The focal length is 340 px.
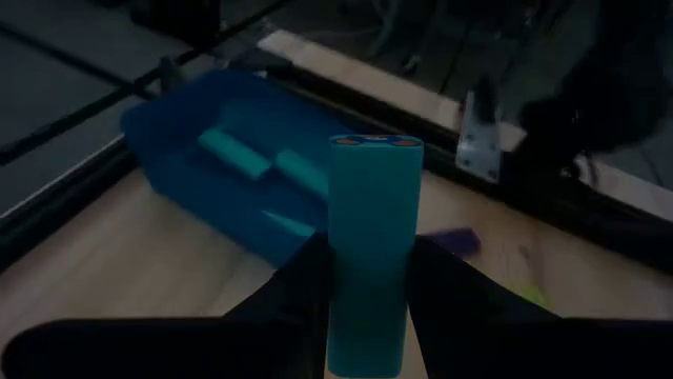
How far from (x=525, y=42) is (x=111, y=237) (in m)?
3.462

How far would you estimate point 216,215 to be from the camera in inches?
10.63

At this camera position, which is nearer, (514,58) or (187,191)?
(187,191)

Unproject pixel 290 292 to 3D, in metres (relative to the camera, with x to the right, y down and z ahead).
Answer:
(-0.010, 0.020, 0.068)

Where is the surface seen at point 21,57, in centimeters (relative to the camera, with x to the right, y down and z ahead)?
(-150.7, -64.2, 160.4)

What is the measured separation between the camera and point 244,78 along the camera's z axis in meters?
0.324

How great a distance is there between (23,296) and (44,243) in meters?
0.040

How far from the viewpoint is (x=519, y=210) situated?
0.388m

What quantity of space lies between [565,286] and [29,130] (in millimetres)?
1800

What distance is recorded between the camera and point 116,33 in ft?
6.255

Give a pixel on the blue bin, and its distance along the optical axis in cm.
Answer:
(174, 133), 29.8 cm

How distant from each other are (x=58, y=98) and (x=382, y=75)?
163.7cm

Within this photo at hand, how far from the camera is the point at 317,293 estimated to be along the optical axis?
0.230 feet

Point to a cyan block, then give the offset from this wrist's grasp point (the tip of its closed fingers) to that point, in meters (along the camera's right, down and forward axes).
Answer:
(373, 242), offset (-0.001, -0.006, -0.021)

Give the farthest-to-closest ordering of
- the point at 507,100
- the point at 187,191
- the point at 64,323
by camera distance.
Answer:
1. the point at 507,100
2. the point at 187,191
3. the point at 64,323

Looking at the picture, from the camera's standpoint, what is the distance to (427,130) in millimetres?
421

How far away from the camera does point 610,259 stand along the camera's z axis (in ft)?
1.209

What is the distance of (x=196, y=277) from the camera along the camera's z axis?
25.4cm

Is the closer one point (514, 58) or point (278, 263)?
point (278, 263)
